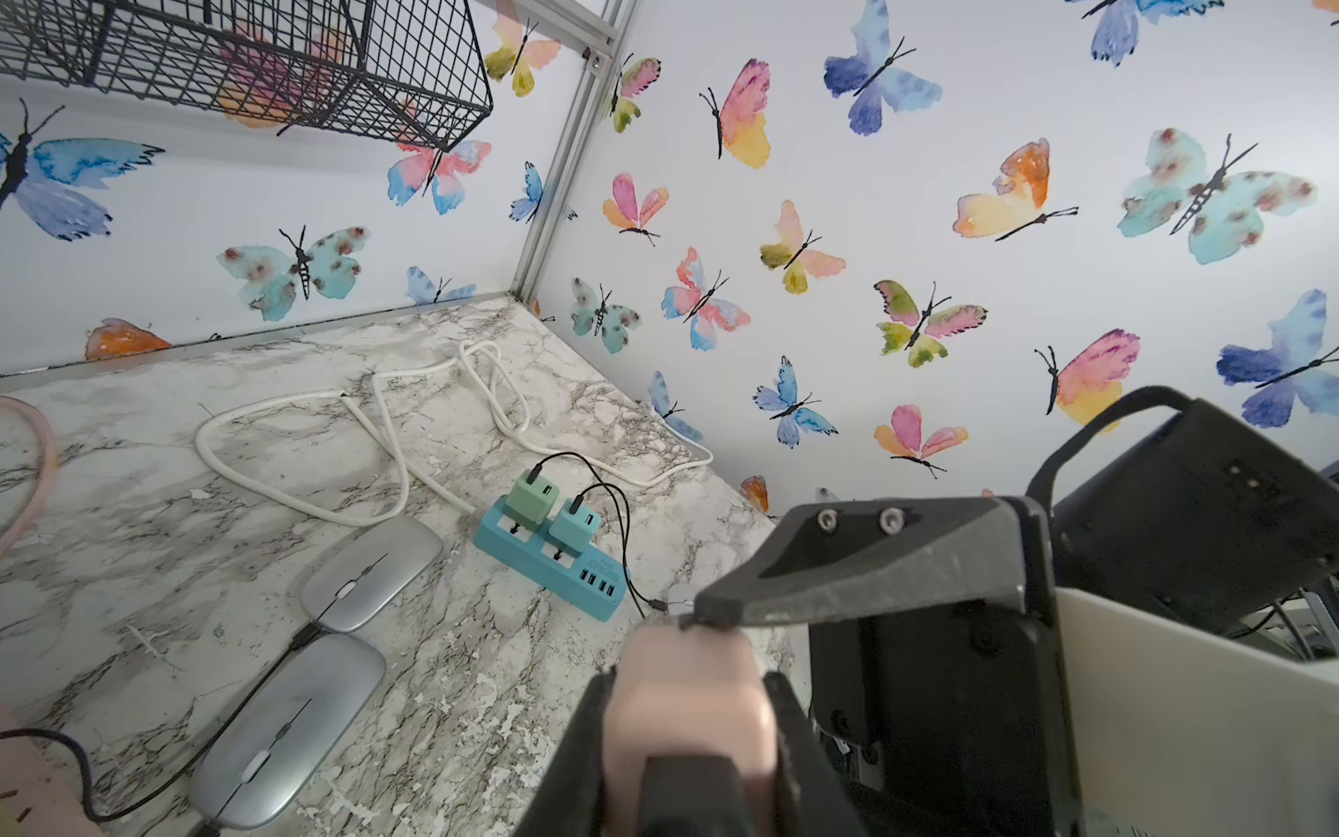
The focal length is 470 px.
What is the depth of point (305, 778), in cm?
29.7
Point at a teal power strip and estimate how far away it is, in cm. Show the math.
Location: (583, 577)
Endpoints: (485, 515), (622, 598)
Span in the image = √((622 − 485)² + (598 − 515)²) = 160 px
Actual span ≈ 15.8 cm
Depth = focal length × actual span / span in the image = 470 × 15.8 / 160 = 46.4 cm
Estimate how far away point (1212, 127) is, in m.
0.488
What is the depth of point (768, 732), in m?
0.075
